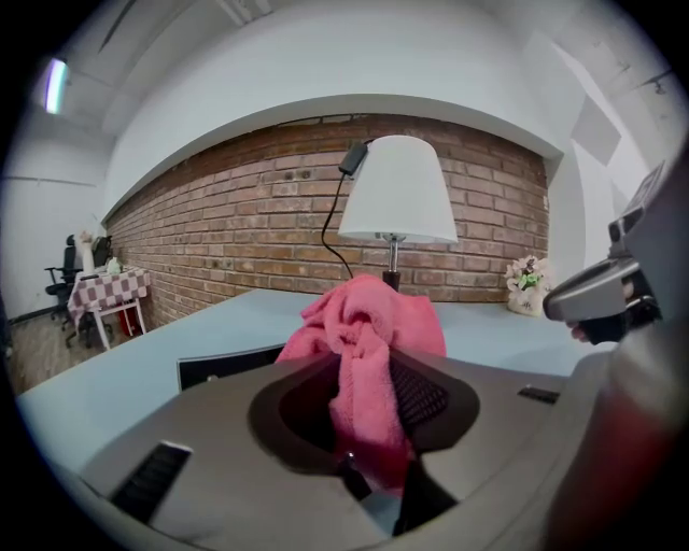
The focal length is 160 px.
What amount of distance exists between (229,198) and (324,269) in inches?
20.75

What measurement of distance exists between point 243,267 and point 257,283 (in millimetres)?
94

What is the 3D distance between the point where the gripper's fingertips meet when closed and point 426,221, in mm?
172

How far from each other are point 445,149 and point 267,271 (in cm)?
80.7

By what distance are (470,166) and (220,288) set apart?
3.776 ft

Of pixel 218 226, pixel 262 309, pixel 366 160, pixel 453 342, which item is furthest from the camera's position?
pixel 218 226

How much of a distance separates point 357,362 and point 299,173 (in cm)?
63.1

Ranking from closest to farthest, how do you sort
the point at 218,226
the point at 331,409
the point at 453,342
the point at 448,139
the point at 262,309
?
the point at 331,409 < the point at 453,342 < the point at 262,309 < the point at 448,139 < the point at 218,226

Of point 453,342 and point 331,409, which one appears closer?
point 331,409

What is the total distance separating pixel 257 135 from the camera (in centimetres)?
51.1

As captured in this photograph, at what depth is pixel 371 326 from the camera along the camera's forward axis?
0.312ft

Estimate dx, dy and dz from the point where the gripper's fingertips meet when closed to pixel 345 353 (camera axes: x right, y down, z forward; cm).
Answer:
(-1.2, -0.4, -1.9)

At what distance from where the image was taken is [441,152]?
458 millimetres

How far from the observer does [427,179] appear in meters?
0.204

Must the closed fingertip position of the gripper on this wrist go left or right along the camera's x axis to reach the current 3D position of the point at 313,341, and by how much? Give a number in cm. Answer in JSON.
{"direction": "left", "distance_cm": 3.3}

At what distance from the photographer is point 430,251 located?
513mm

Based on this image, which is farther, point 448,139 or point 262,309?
point 448,139

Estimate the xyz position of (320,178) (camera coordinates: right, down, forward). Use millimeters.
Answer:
(-114, -331, 519)

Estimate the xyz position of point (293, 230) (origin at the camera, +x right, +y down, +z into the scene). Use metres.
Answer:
(-0.212, -0.148, 0.553)

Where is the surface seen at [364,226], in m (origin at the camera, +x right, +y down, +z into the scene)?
(0.016, -0.062, 0.214)

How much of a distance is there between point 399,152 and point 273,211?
0.505m

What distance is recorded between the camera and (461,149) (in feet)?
1.461

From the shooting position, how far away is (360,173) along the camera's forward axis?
238mm

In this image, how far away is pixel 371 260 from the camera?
53.8 cm

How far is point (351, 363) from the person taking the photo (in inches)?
3.50

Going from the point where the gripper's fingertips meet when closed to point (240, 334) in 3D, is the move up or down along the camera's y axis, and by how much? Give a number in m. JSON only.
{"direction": "down", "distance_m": 0.070}

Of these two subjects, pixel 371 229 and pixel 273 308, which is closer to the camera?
pixel 371 229
